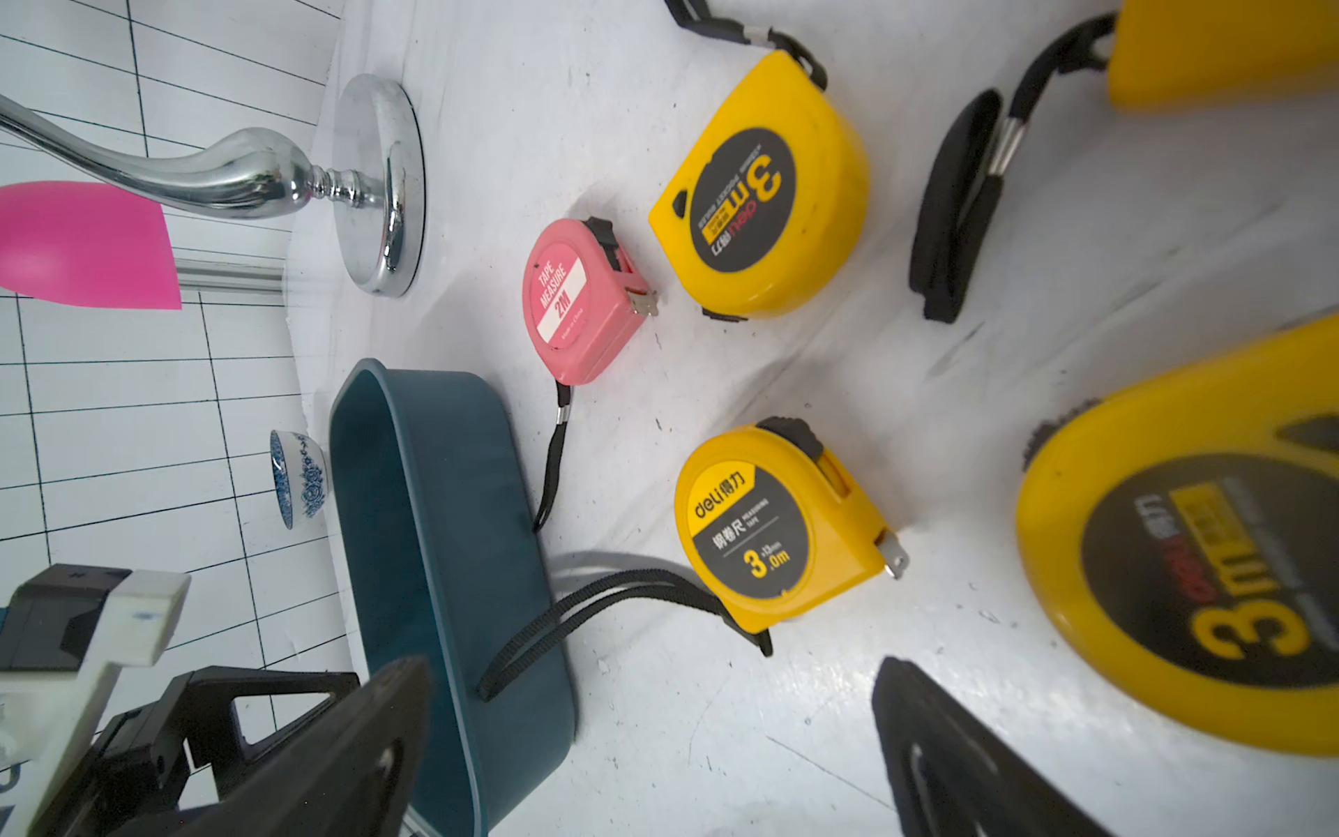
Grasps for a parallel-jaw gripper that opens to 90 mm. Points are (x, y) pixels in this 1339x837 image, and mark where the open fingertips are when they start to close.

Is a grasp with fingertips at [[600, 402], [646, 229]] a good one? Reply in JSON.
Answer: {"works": false, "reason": "slips"}

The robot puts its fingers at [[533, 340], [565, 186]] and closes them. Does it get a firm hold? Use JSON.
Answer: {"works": false, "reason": "slips"}

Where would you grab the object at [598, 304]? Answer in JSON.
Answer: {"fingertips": [[559, 213], [626, 384]]}

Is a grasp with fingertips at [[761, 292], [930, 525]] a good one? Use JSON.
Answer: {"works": false, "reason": "slips"}

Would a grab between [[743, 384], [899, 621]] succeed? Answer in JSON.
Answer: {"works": true}

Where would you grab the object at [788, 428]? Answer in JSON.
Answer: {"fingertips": [[730, 408], [820, 637]]}

